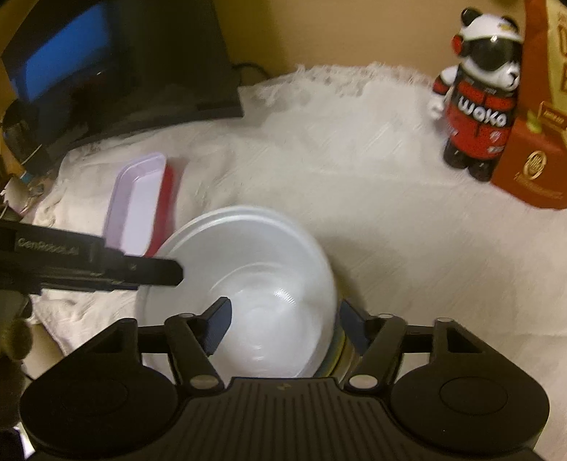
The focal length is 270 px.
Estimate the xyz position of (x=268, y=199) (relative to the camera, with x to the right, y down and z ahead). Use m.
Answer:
(-0.021, -0.044, 0.378)

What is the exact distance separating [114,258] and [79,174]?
22.03 inches

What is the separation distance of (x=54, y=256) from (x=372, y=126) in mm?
407

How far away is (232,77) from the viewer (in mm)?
327

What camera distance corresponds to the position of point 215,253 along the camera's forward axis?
0.198m

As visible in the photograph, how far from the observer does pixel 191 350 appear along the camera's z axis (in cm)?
6.7

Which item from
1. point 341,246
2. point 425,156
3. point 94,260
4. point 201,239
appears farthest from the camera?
point 425,156

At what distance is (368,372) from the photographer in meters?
0.057

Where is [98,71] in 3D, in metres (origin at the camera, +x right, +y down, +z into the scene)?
(-0.343, -0.297, 0.348)

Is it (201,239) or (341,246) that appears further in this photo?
(341,246)

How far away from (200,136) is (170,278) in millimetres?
302

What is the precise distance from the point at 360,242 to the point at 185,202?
0.240 m

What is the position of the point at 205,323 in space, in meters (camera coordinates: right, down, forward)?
(-0.030, 0.036, 0.099)

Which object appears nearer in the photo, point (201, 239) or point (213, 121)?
point (201, 239)

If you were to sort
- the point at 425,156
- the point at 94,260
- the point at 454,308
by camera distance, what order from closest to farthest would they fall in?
the point at 94,260 < the point at 454,308 < the point at 425,156

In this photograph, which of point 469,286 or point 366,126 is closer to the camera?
point 469,286

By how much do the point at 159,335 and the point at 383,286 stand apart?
24.4cm

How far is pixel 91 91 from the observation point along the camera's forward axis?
388 mm

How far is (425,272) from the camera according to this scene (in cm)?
27.1

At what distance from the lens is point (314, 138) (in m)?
0.393

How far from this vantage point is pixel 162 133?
42.0 cm

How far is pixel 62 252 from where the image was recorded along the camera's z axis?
10.1cm

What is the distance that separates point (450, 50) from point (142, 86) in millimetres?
493
